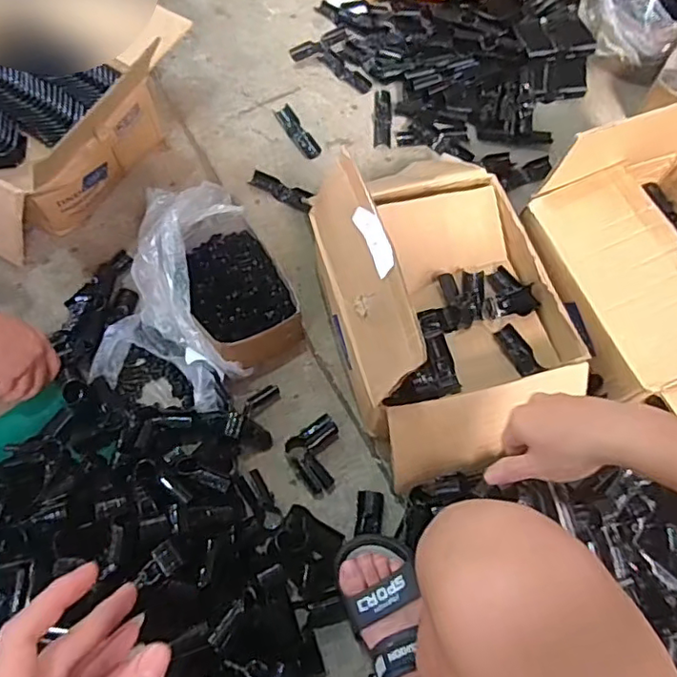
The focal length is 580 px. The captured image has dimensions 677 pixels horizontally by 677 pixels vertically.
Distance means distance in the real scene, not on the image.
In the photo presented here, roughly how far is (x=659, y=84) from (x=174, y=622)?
43.57 inches

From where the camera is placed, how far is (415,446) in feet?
2.407

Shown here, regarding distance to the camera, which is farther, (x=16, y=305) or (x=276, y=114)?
(x=276, y=114)

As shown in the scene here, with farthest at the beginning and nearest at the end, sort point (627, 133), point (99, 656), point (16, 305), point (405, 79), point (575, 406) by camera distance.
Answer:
point (405, 79)
point (16, 305)
point (627, 133)
point (575, 406)
point (99, 656)

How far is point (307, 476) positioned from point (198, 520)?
0.170m

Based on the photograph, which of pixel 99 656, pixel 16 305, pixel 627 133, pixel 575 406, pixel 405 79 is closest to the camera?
pixel 99 656

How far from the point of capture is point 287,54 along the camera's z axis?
1.123 metres

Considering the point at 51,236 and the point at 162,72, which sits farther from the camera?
the point at 162,72

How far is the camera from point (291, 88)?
108.9 centimetres

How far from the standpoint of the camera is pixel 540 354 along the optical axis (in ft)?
2.697

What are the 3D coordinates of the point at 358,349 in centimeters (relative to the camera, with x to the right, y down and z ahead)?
(2.2, 1.3, 74.4)

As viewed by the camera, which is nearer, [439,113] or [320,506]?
[320,506]

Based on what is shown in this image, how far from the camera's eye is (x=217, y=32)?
3.750 ft

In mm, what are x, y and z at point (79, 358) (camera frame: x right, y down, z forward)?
(-392, 28, 844)

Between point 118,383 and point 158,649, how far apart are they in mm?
585

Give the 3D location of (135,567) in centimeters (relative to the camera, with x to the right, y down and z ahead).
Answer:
(-22.1, 24.7, 61.8)

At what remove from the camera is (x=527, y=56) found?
3.475 ft

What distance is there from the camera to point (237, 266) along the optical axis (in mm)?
877

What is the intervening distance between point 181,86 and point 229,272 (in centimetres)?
45.5

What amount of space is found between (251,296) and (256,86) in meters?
0.475

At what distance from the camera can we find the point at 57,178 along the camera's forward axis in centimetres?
82.6

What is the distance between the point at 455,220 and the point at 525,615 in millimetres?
610

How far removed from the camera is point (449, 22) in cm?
108.7
